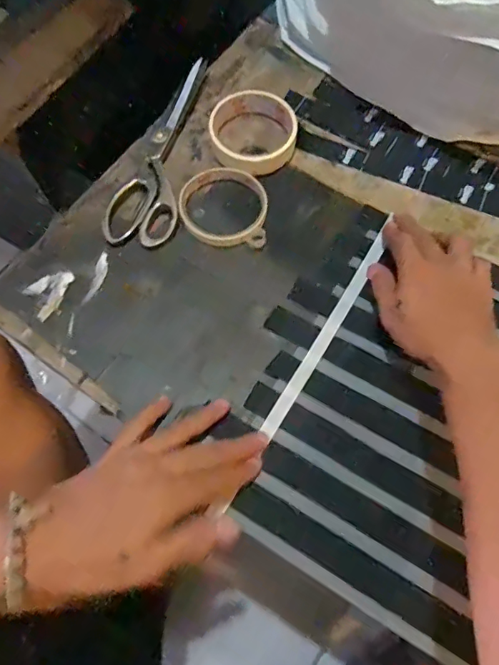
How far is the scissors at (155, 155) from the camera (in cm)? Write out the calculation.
Edges: (207, 62), (103, 234)
True size across the line of sight ~ 20.6 cm
Apparent size = sqrt((207 - 103)**2 + (234 - 62)**2) = 201 px
Focal length ~ 490 px
Depth = focal length * true size / apparent size = 490 * 20.6 / 201 = 50.2 cm
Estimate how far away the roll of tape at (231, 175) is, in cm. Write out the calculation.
Edges: (177, 208), (268, 208)
True size across the line of sight ~ 8.8 cm
Apparent size = 268 - 177 = 91 px
Depth = focal length * true size / apparent size = 490 * 8.8 / 91 = 47.4 cm
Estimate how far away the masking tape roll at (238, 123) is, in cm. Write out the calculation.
Edges: (208, 132), (297, 132)
True size across the line of sight ~ 9.1 cm
Apparent size = 297 - 208 = 89 px
Depth = focal length * true size / apparent size = 490 * 9.1 / 89 = 50.1 cm
